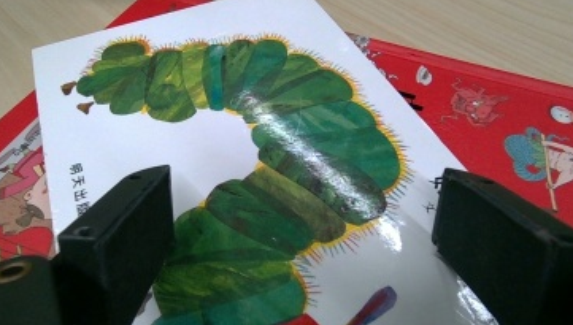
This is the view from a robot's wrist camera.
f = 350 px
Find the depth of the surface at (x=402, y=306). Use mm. 90 millimetres.
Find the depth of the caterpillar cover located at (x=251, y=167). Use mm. 103 millimetres.
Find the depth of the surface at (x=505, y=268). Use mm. 68 millimetres.
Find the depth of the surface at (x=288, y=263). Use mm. 97 millimetres.
